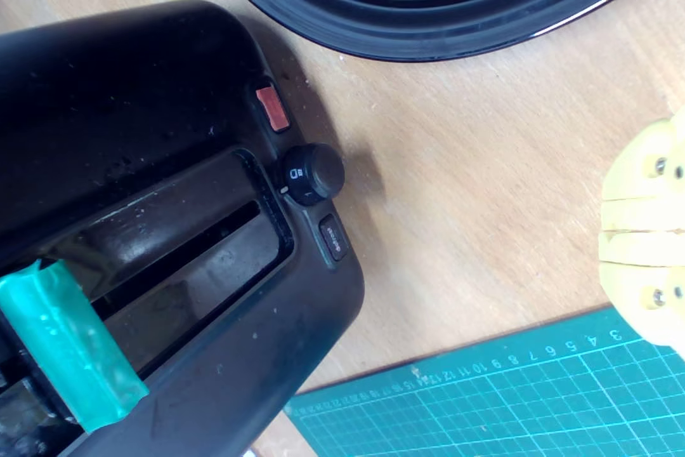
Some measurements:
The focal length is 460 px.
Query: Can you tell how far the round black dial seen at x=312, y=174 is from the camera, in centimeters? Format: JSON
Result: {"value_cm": 28.2}
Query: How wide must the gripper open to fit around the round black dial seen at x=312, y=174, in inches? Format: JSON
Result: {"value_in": 1.6}
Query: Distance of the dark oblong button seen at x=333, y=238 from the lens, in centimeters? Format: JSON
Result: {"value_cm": 31.5}
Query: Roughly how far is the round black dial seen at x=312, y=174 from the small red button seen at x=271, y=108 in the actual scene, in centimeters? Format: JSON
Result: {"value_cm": 5.2}
